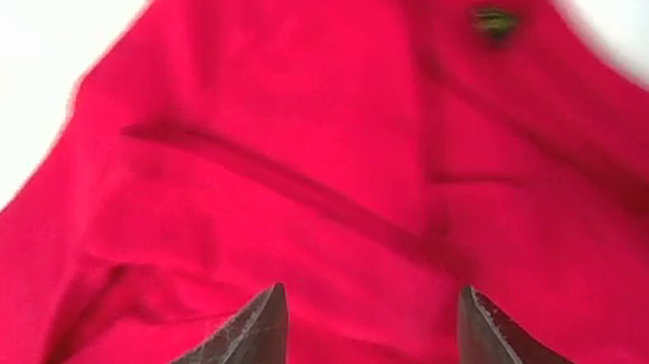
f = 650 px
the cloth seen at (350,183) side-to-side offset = left 8 millimetres
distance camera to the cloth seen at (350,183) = 237 millimetres
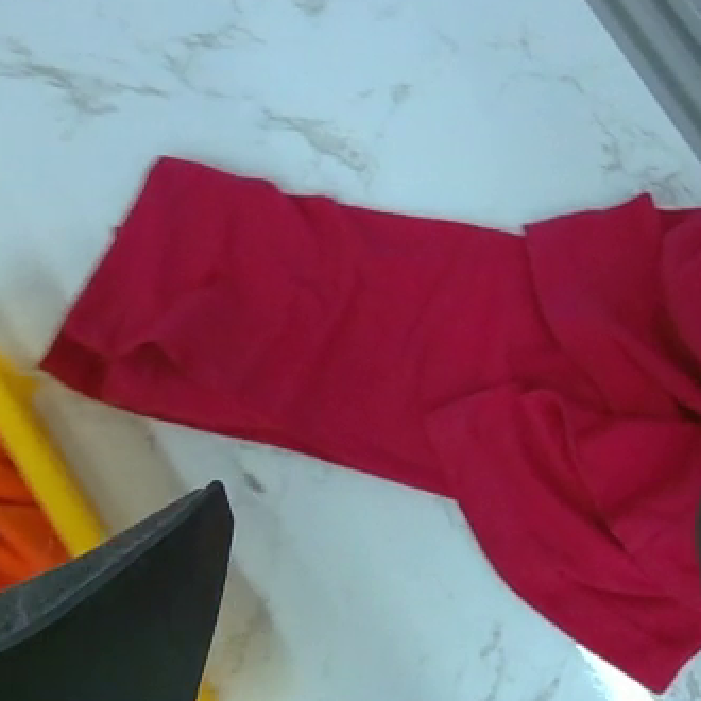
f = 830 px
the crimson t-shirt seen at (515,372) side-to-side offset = right 25 millimetres
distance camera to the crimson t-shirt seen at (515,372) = 396 millimetres
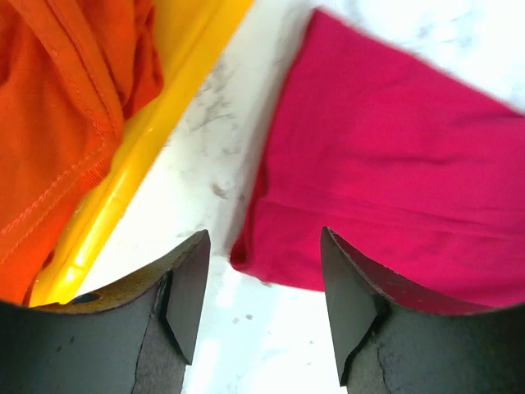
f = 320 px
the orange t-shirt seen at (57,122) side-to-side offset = left 80 millimetres
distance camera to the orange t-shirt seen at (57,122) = 125 millimetres
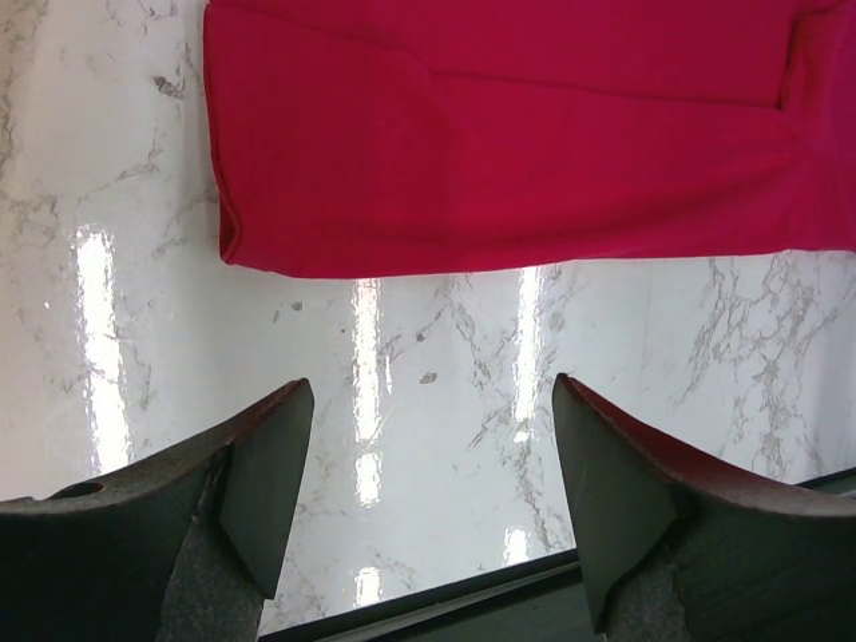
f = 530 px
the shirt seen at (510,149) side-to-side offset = right 44 millimetres
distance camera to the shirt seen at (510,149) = 295 millimetres
